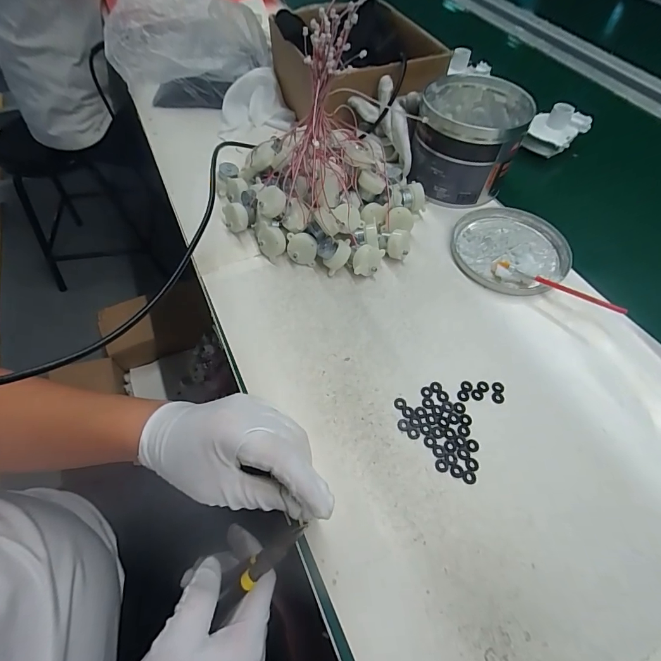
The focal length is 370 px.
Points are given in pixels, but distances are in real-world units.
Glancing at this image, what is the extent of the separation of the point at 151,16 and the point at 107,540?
66.7cm

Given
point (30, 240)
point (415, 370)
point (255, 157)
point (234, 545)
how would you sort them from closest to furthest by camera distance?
1. point (234, 545)
2. point (415, 370)
3. point (255, 157)
4. point (30, 240)

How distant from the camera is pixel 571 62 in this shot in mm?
732

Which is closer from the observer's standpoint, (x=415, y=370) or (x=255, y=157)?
(x=415, y=370)

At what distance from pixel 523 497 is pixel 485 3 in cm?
111.6

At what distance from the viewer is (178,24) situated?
513mm

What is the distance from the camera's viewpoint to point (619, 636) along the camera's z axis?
0.240 m

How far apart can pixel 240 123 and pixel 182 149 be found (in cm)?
10.3

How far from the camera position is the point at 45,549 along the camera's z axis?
299mm

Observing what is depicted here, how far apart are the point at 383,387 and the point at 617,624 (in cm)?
22.2

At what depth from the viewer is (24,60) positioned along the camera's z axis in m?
0.786

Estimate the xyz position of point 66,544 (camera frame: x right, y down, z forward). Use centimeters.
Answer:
(-23.1, 18.6, 32.1)

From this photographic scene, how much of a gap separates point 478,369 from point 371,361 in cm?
10.1

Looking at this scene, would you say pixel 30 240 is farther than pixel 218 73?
Yes

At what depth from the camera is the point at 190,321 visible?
1.015m

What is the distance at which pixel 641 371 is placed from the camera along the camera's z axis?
34.6 cm

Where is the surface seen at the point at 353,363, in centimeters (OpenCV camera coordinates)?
(2.2, 3.2, 35.0)

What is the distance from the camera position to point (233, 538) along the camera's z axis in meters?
0.299

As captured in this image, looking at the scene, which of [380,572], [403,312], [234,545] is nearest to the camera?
[380,572]

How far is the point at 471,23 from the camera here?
0.864 meters

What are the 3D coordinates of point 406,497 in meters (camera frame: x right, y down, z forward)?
(0.059, 0.129, 0.285)

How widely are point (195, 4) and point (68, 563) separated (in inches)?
26.98

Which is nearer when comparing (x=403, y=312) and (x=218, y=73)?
(x=403, y=312)
